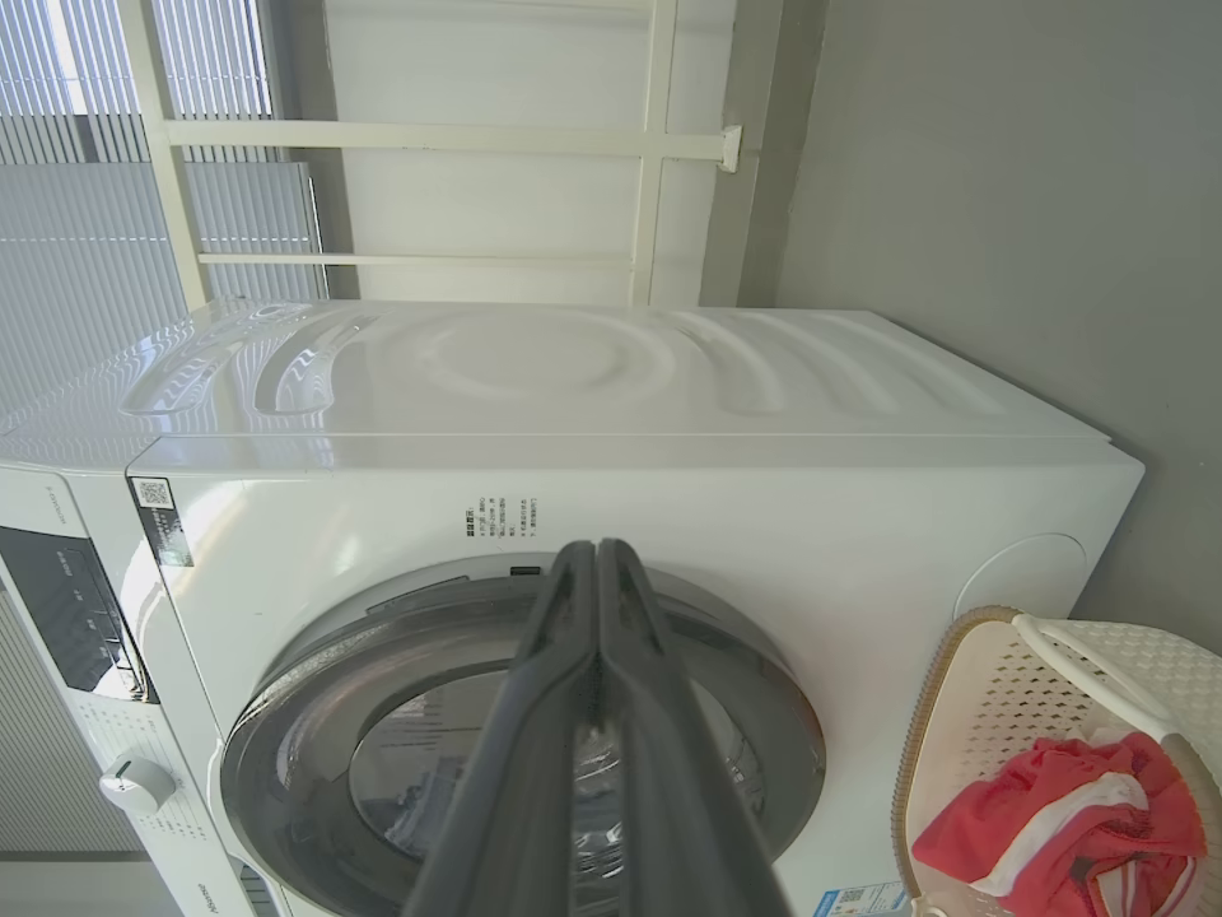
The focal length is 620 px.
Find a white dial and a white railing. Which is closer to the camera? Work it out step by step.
White dial: pixel (134, 785), depth ~ 45.1 cm
White railing: pixel (648, 144), depth ~ 98.7 cm
Depths: 45.1 < 98.7
Closer to the camera: white dial
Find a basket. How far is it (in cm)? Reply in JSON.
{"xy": [1032, 679], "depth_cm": 44.5}
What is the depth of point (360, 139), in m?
0.952
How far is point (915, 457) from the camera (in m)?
0.401
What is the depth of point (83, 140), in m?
0.976
